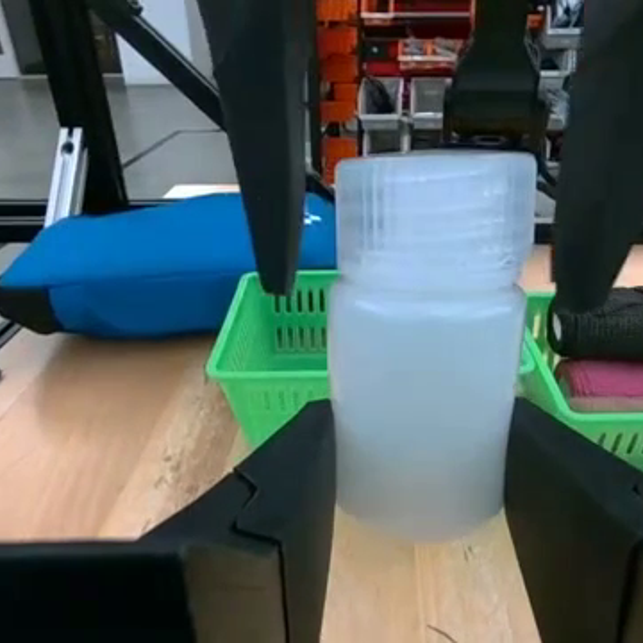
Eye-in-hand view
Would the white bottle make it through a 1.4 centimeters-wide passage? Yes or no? no
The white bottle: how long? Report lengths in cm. 6.0 centimeters
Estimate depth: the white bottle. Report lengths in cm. 7.7 centimeters
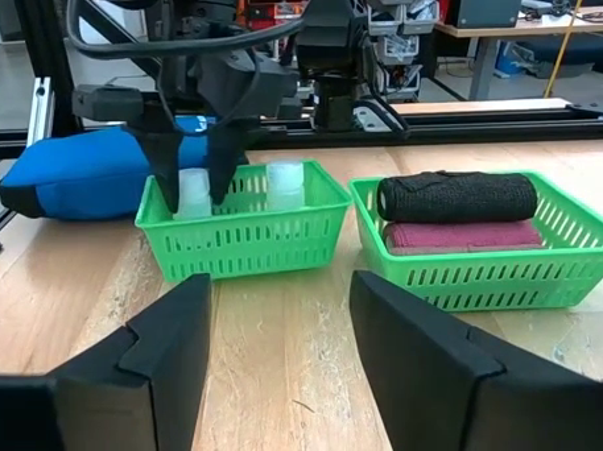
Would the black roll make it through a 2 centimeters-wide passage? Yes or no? no
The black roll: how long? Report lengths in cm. 10.8 centimeters
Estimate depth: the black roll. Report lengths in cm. 30.1 centimeters
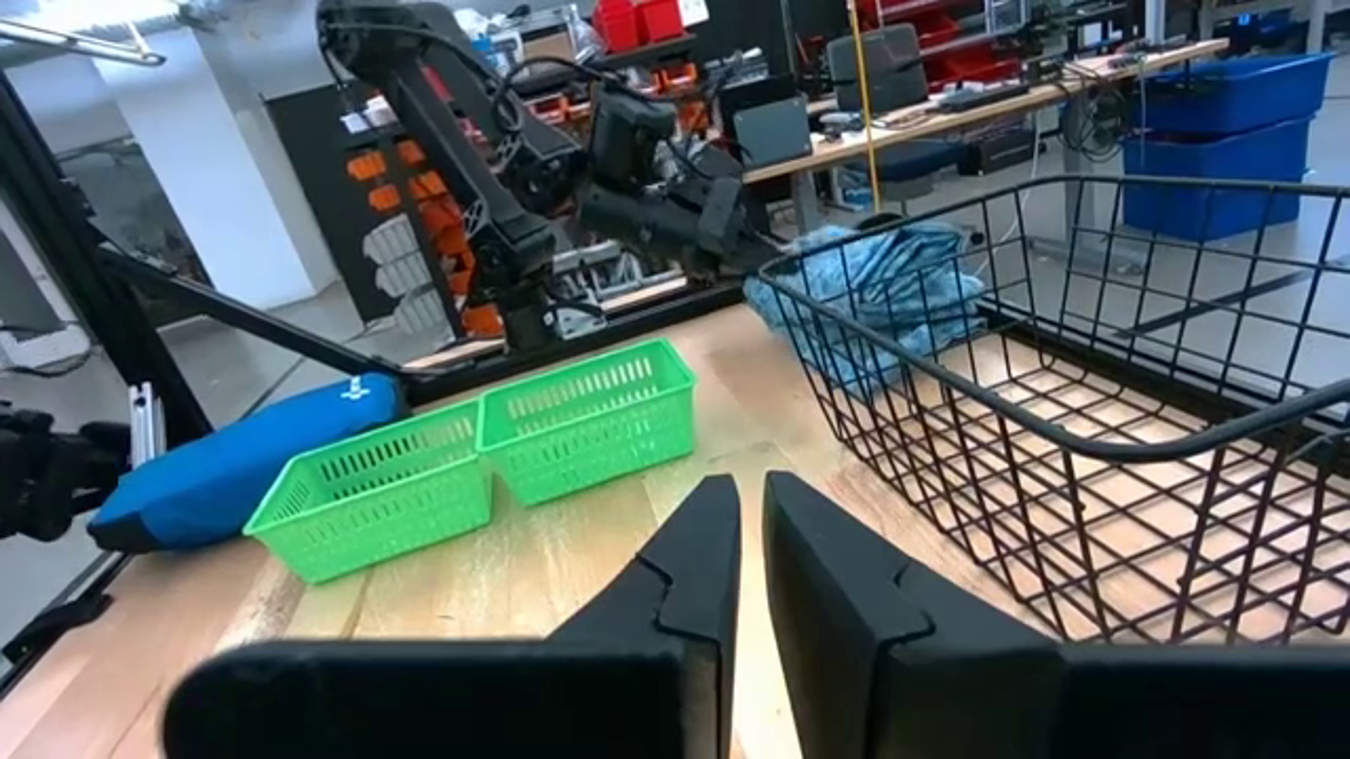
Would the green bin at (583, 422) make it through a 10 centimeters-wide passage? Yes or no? no
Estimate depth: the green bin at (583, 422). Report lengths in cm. 44.1 centimeters
